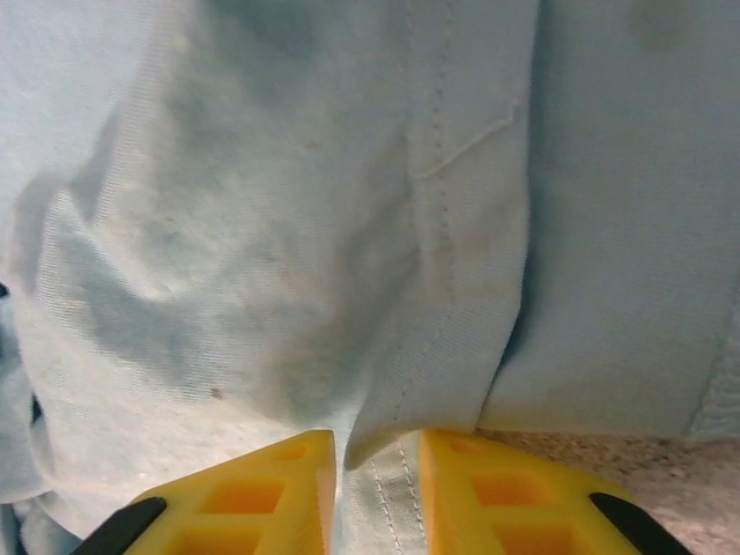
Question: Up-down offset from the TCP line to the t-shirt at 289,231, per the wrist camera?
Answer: 4 centimeters up

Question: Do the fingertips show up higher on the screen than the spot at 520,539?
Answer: yes

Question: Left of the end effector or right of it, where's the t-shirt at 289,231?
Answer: left

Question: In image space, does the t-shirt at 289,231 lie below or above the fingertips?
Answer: above

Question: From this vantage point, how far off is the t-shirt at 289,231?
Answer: ~9 centimeters

